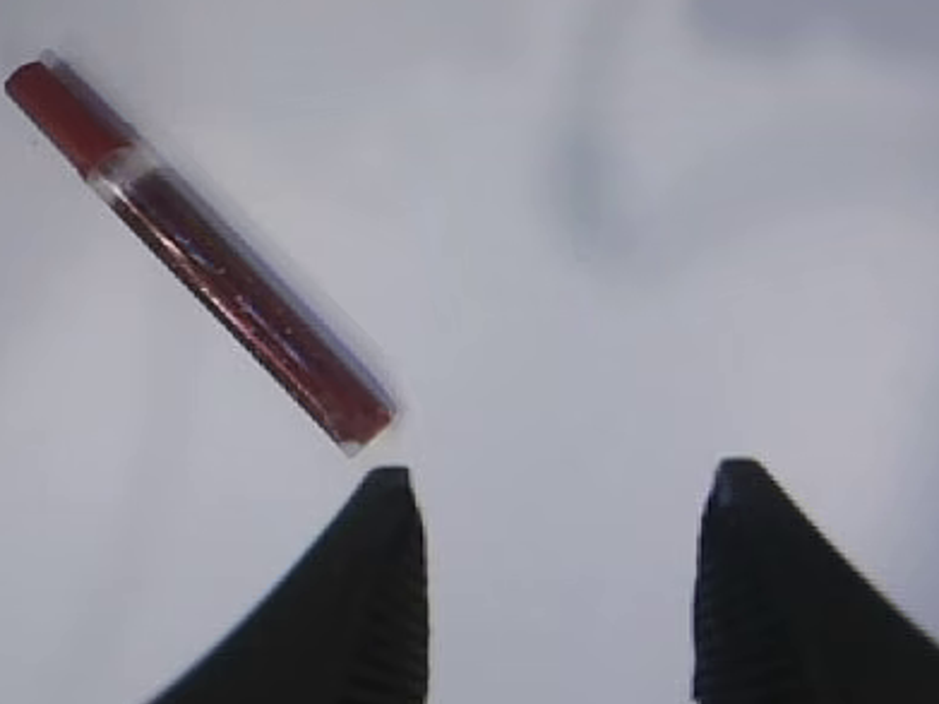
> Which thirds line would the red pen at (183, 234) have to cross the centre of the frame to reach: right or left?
right
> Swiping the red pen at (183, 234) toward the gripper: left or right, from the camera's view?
right
